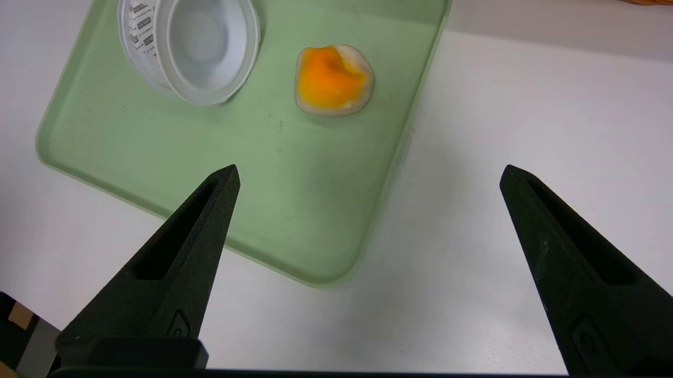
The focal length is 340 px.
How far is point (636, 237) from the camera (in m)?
0.213
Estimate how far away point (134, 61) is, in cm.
24.5
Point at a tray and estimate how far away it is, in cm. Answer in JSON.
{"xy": [136, 142], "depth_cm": 33.9}
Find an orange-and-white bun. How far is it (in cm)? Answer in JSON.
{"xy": [335, 74], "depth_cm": 24.6}
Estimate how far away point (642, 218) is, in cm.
21.4
